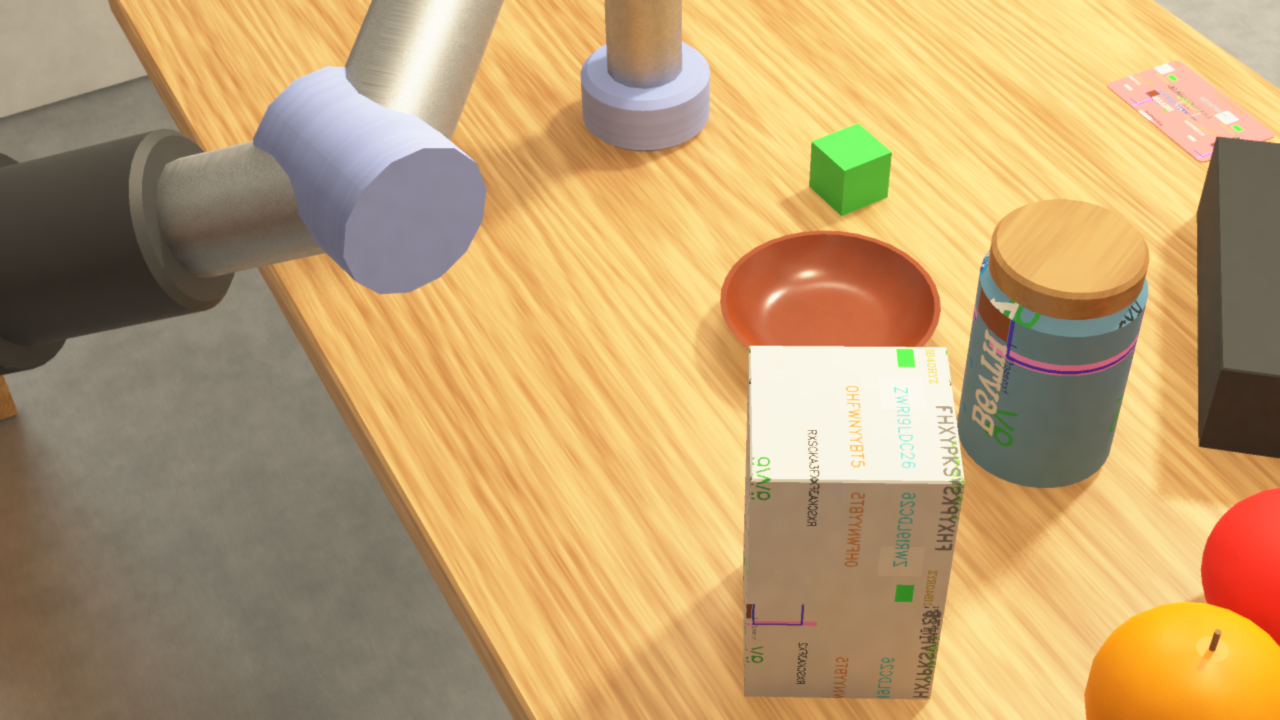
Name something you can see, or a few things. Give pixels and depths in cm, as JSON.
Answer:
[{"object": "bowl", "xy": [829, 294], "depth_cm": 86.2}, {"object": "block", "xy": [850, 169], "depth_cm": 89.4}]

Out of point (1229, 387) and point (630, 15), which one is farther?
point (630, 15)

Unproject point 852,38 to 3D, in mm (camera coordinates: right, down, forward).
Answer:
(130, -197, 1038)

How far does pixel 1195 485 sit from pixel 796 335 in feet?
0.660

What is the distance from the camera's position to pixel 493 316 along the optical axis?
2.830 feet

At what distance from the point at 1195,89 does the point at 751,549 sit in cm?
51.3

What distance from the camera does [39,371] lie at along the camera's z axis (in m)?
2.217

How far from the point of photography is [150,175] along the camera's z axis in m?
0.580

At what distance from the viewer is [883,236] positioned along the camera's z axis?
90.1cm

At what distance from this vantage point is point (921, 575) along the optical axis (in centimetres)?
63.3

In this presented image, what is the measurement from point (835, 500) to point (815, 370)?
0.188 ft

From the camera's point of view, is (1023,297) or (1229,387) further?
(1229,387)

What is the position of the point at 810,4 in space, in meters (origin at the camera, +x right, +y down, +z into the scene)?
(0.107, -0.224, 1.067)

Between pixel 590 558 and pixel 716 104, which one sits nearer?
pixel 590 558

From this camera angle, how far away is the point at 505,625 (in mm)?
721

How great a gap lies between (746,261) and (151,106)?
1.997m

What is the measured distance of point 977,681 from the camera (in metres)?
0.694

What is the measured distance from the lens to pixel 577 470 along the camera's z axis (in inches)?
30.88
